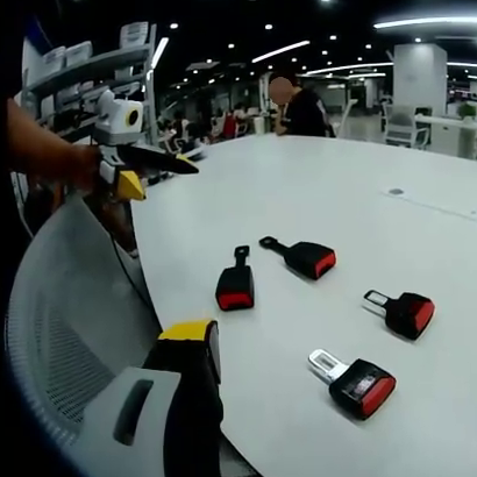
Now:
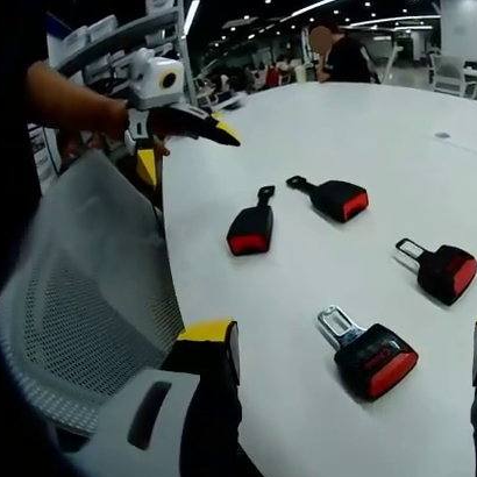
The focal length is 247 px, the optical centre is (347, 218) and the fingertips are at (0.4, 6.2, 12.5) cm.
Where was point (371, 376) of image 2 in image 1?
[361, 399]
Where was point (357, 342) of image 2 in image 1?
[345, 375]
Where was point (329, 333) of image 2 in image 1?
[320, 371]
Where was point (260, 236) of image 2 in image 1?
[245, 294]
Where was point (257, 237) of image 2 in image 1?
[243, 295]
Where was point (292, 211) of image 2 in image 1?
[268, 269]
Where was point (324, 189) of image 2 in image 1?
[295, 249]
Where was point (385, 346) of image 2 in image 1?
[369, 374]
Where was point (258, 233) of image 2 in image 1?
[243, 290]
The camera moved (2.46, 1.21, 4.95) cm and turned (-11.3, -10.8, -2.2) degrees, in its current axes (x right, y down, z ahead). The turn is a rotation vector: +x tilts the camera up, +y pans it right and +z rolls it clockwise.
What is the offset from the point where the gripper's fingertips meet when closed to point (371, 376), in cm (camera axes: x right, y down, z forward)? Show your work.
Match in image 1: (361, 399)
Lens distortion: too large to triangulate
Depth ≈ 14.0 cm
Right of the camera ≈ 1.6 cm
Down from the camera ≈ 10.6 cm
Offset = (right, down, depth) - fingertips = (1.6, 10.6, 14.0) - (0.4, 6.2, 12.5) = (1.2, 4.4, 1.5) cm
Between the fingers? no
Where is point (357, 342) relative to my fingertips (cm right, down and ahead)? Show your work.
Match in image 1: (345, 375)
Lens distortion: too large to triangulate
Depth ≈ 16.5 cm
Right of the camera ≈ 0.7 cm
Down from the camera ≈ 9.1 cm
Offset = (right, down, depth) - fingertips = (0.7, 9.1, 16.5) - (0.4, 6.2, 12.5) = (0.3, 2.9, 4.0) cm
Between the fingers? no
